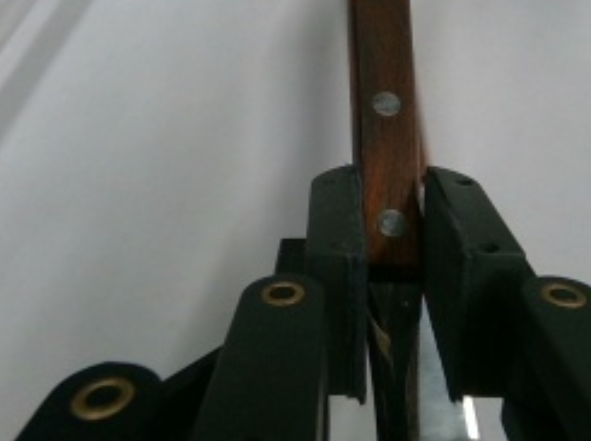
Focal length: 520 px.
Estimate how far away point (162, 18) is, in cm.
16.2
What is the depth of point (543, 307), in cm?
6.2
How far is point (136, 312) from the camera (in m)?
0.13
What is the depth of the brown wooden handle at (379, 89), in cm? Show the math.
Physical size ≈ 1.1 cm
Edge pixels: (352, 91), (412, 87)
Size in pixels = √((412 - 352)² + (91 - 87)²) = 60 px
Distance = focal length · physical size / size in pixels = 520 · 1.1 / 60 = 9.5 cm
